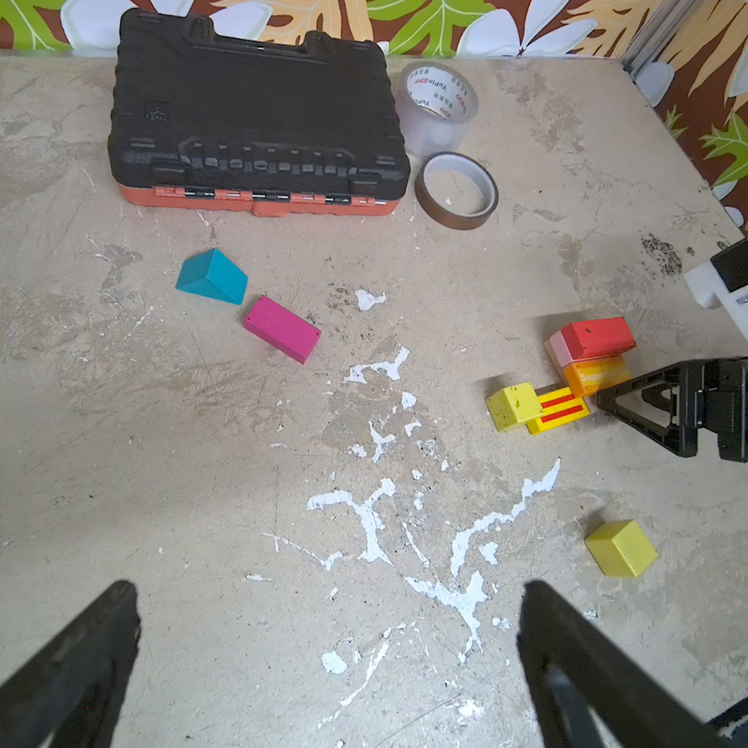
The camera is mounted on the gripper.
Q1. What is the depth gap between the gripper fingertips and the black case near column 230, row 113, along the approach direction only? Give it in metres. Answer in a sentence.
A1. Counting only the direction the gripper points, the black case near column 230, row 113 is ahead of the jaw tips by 0.369 metres.

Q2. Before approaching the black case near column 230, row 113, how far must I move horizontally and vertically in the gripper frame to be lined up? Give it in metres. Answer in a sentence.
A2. It's 0.083 metres to the left and 0.111 metres up in the gripper's frame.

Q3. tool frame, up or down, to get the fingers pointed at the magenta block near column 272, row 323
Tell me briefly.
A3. It's down.

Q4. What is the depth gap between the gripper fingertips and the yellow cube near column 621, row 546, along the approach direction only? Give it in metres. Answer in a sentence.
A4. Counting only the direction the gripper points, the yellow cube near column 621, row 546 is ahead of the jaw tips by 0.171 metres.

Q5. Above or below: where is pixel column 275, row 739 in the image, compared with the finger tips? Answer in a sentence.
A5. In the image, pixel column 275, row 739 is below the finger tips.

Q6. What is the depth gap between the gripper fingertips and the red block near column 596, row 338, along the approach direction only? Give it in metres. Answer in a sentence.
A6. Counting only the direction the gripper points, the red block near column 596, row 338 is ahead of the jaw tips by 0.283 metres.

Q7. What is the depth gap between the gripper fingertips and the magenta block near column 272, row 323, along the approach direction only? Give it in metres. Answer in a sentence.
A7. Counting only the direction the gripper points, the magenta block near column 272, row 323 is ahead of the jaw tips by 0.272 metres.

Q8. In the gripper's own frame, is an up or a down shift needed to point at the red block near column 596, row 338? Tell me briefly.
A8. You'd move down.

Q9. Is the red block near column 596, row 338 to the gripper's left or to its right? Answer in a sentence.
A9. The red block near column 596, row 338 lies to the gripper's right.

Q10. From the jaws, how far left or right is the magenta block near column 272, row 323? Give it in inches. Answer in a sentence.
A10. Relative to the jaws, the side-to-side position of the magenta block near column 272, row 323 is 1.7 inches to the left.

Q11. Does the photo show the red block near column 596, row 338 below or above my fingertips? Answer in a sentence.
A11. In the photo, the red block near column 596, row 338 is above the fingertips.

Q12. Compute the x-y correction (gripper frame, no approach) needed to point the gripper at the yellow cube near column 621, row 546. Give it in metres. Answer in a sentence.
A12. Move the gripper 0.230 metres to the right and 0.175 metres down.

